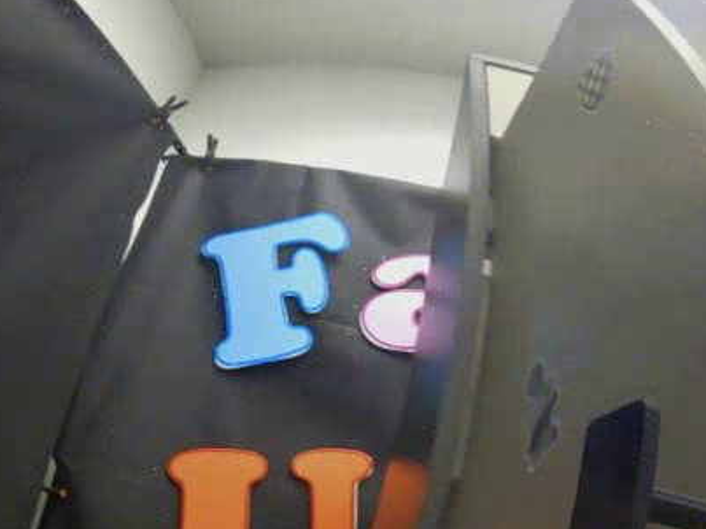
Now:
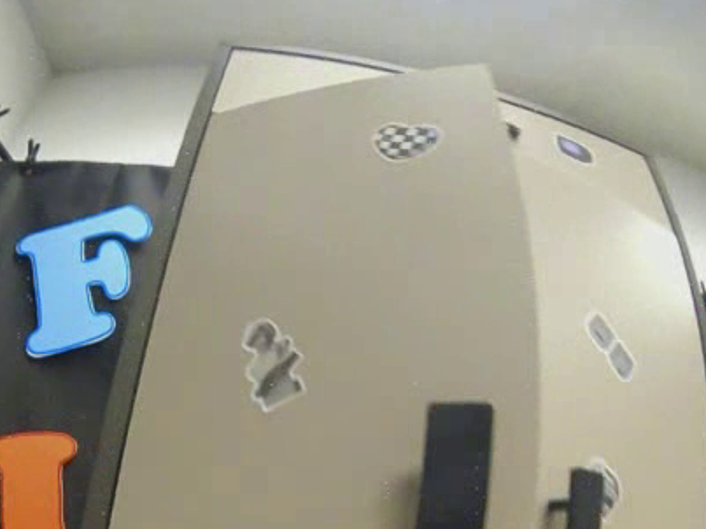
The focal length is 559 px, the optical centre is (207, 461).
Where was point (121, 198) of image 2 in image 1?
[313, 204]
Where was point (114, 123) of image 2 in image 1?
[282, 123]
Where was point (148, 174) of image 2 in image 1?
[339, 180]
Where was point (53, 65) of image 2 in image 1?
[203, 58]
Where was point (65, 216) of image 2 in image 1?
[253, 219]
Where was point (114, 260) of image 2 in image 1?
[310, 270]
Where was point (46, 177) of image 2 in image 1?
[228, 176]
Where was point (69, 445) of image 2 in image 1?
[259, 465]
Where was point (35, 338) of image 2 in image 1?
[225, 348]
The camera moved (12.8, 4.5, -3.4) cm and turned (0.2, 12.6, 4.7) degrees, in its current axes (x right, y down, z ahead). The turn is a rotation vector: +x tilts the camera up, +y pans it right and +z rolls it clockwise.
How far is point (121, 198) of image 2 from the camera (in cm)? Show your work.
In image 1: (313, 204)
Lens distortion: too large to triangulate
Depth ≈ 111.4 cm
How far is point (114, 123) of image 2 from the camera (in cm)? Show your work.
In image 1: (282, 123)
Lens distortion: too large to triangulate
Depth ≈ 208.9 cm
